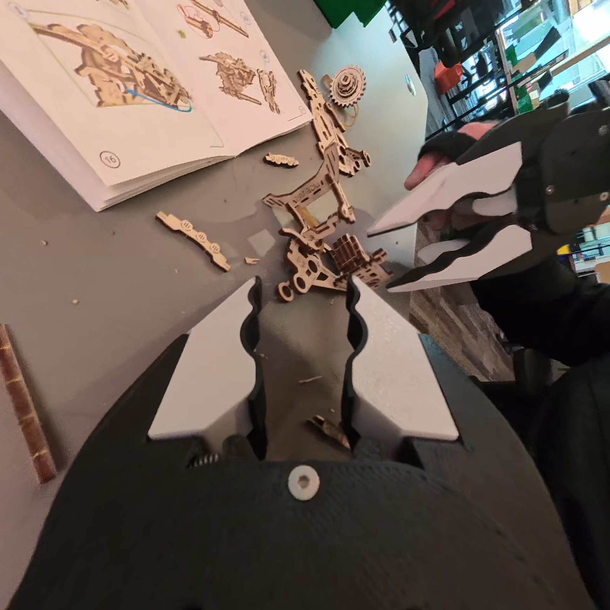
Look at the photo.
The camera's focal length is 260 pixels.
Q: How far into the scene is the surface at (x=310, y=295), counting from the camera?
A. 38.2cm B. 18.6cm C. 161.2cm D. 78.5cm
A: B
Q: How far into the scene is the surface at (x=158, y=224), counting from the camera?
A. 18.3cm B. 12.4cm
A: B
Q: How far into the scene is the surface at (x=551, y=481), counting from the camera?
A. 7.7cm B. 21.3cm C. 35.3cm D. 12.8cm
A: B
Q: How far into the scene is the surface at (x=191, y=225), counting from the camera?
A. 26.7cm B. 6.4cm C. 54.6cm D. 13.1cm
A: D
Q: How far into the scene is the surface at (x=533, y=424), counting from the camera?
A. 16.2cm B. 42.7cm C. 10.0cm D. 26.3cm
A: D
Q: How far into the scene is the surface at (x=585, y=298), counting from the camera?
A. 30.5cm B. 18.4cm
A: A
